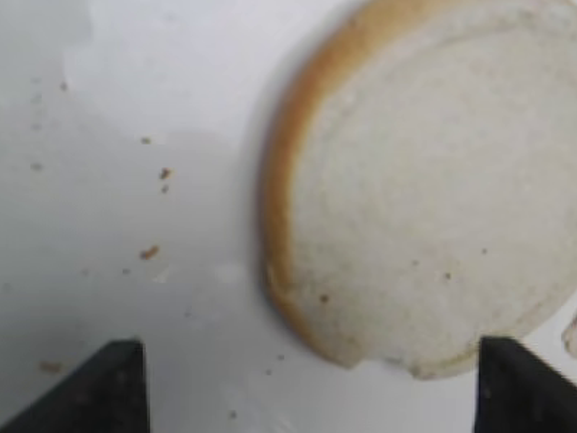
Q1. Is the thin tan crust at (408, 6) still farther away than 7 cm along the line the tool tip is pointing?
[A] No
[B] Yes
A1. [A]

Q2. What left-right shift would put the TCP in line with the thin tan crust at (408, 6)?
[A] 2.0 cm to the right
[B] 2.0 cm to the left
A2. [A]

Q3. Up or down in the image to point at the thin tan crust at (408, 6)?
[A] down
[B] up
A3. [B]

